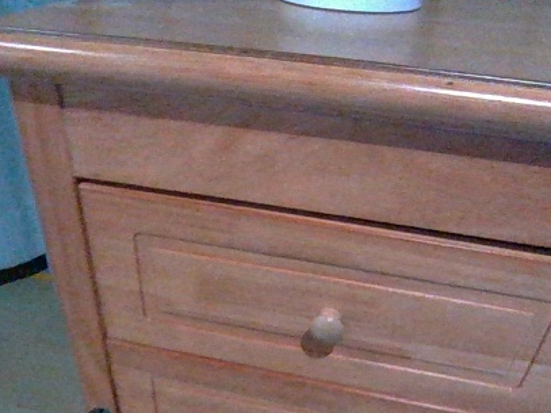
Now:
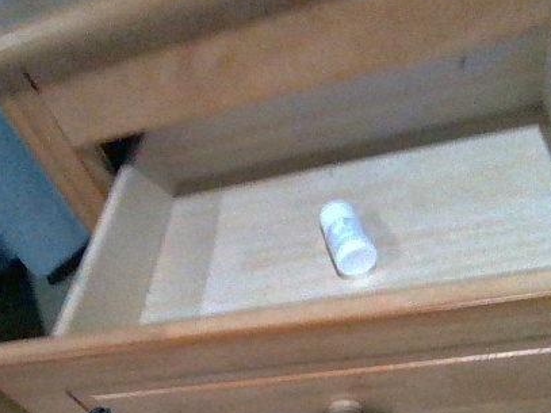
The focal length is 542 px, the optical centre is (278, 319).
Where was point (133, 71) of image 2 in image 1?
[170, 130]
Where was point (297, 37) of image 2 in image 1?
[345, 166]
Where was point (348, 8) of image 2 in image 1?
[404, 161]
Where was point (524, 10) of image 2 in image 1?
out of view
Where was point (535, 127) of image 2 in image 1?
hidden
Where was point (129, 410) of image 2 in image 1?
out of view
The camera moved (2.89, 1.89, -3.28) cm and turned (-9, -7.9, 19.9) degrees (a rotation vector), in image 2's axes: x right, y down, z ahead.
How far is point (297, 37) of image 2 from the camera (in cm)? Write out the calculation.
Match in image 1: (345, 166)
Lens distortion: small
Without the rotation = (345, 166) rotated by (9, 7.9, -19.9) degrees = (351, 37)
Shift in x = 351 - 297 = 54 px
Pixels from centre = 351 - 278 = 73 px
Depth = (focal length * move right - pixels from centre * move ahead) / shift = (542 * 2.89 - 73 * (-3.28)) / 54 = (1566.38 - (-239.44)) / 54 = 1805.82 / 54 = 33.4 cm
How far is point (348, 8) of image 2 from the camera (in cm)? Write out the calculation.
Match in image 1: (404, 161)
Lens distortion: small
Without the rotation = (404, 161) rotated by (9, 7.9, -19.9) degrees = (411, 5)
Shift in x = 411 - 348 = 63 px
Pixels from centre = 411 - 278 = 133 px
Depth = (focal length * move right - pixels from centre * move ahead) / shift = (542 * 2.89 - 133 * (-3.28)) / 63 = (1566.38 - (-436.24)) / 63 = 2002.62 / 63 = 31.8 cm
